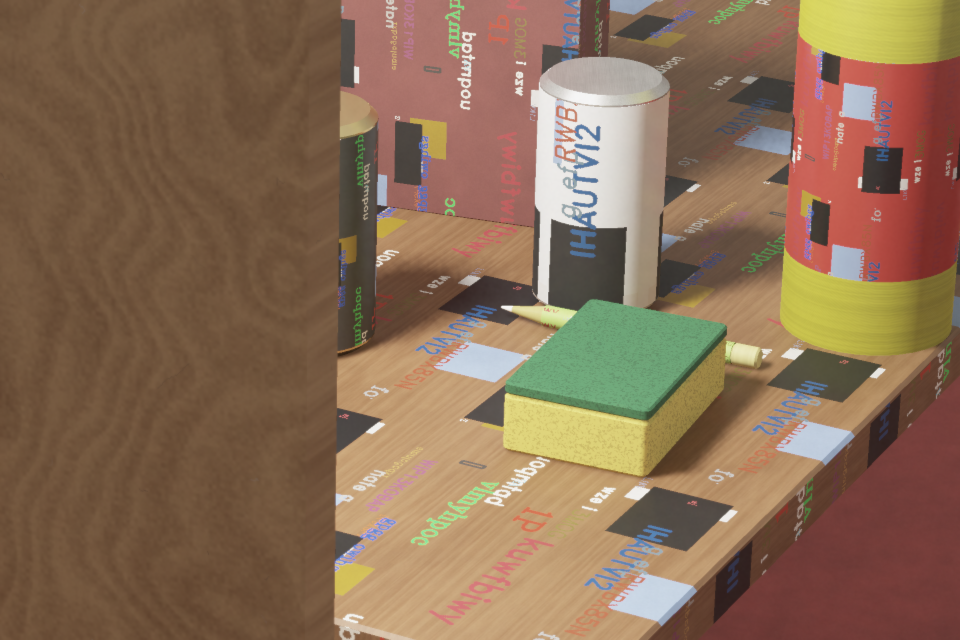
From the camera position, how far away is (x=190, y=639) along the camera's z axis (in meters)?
1.212

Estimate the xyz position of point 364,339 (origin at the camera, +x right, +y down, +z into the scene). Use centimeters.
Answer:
(-5.8, 1.0, 176.5)

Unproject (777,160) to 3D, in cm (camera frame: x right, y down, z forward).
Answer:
(17.0, -9.1, 203.0)

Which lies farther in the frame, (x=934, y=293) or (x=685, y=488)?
(x=934, y=293)

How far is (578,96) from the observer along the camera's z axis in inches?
69.50

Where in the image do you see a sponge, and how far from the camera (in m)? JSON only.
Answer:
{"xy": [615, 387], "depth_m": 1.650}

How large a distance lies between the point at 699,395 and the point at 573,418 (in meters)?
0.082

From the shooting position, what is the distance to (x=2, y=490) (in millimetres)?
1229

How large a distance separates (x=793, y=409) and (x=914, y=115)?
0.156 meters

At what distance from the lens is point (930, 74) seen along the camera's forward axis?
172.4cm

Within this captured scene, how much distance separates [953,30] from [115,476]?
65.7 centimetres

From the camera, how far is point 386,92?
6.302 ft

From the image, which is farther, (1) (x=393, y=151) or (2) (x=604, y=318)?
(1) (x=393, y=151)

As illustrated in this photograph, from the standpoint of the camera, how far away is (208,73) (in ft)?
3.695

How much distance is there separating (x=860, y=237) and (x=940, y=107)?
0.076m

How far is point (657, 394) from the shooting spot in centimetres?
164.4

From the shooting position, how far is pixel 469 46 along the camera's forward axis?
189.6 centimetres

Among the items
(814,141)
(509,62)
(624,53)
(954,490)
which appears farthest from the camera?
(954,490)
